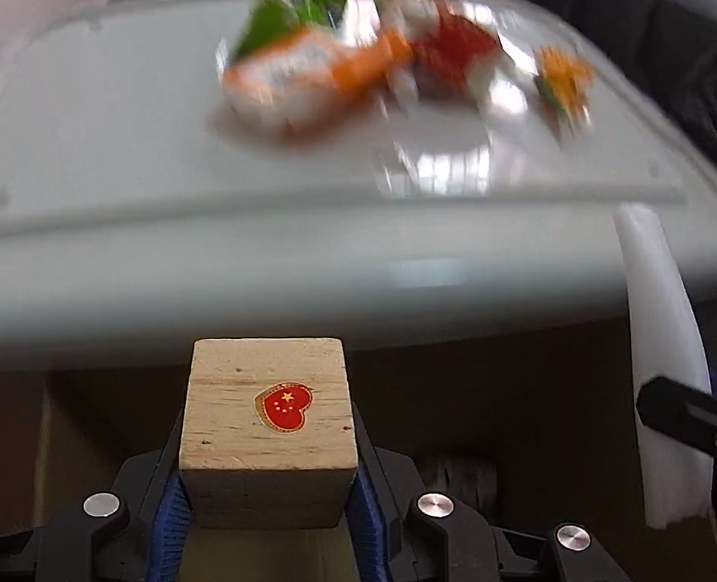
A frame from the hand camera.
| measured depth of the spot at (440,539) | 6.9cm |
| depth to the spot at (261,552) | 41.6cm |
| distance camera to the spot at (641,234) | 15.3cm |
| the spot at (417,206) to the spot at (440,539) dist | 19.0cm |
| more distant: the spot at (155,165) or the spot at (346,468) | The spot at (155,165) |
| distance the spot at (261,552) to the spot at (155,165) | 38.4cm |
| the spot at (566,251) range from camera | 22.9cm |
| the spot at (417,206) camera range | 23.9cm |
